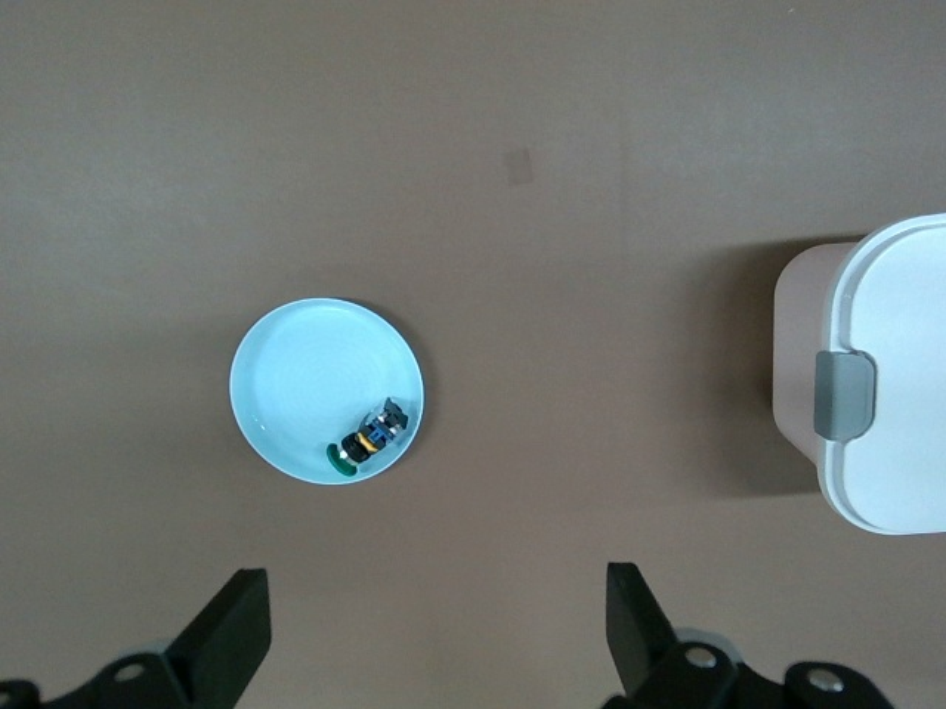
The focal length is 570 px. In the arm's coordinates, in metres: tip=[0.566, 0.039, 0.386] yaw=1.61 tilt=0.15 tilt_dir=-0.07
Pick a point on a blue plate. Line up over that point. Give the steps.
Blue plate: at (288, 371)
Spot straight below the gripper: (473, 329)
Error right in the picture ≈ -0.179 m
Error up in the picture ≈ -0.037 m
Picture right, in the arm's axes = (cos(yaw), sin(yaw)) = (cos(1.61), sin(1.61)) = (-0.039, 0.999)
Picture up, in the arm's axes = (-sin(yaw), cos(yaw)) = (-0.999, -0.039)
Move = error right × picture right + error up × picture up = -0.179 × (-0.039, 0.999) + (-0.037) × (-0.999, -0.039) = (0.044, -0.177) m
New position = tip + move = (0.566, 0.039) + (0.044, -0.177) = (0.610, -0.138) m
Length of the move = √(0.044² + (-0.177)²) = 0.182 m
Already lined up (within 0.02 m)? 0.182 ≥ 0.02, so no
